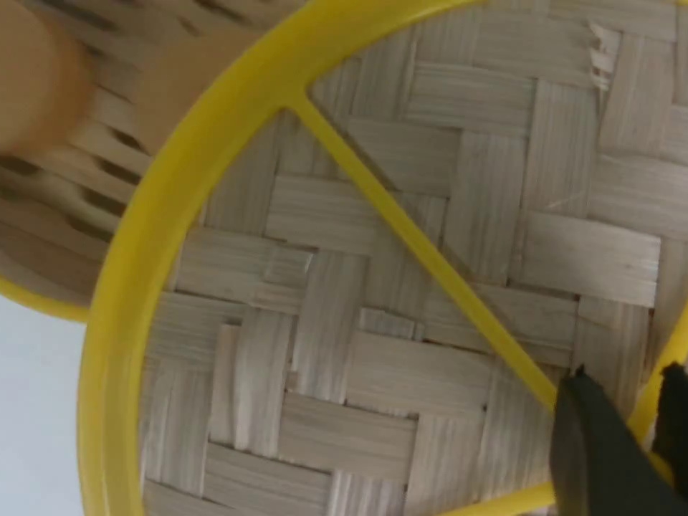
Q1. How far into the scene is the lid at <115, 373>, counting from the camera in cm?
A1. 14.4 cm

Q2. Is the distance from the camera to the surface at <70, 330> smaller than the distance from the camera to the surface at <297, 315>? True or false?
A2. False

Q3. how far away is the surface at <390, 431> from the camera in this shot
I need it in cm.
A3. 13.6 cm

Q4. Which has the larger depth value, the surface at <153, 428> or the surface at <21, 354>?
A4. The surface at <21, 354>

Q5. Give the depth of the surface at <517, 405> relative to the camera. I need it in cm.
A5. 13.5 cm

Q6. What's the distance between the surface at <70, 330> and the lid at <115, 373> in cm?
A6. 19.3 cm

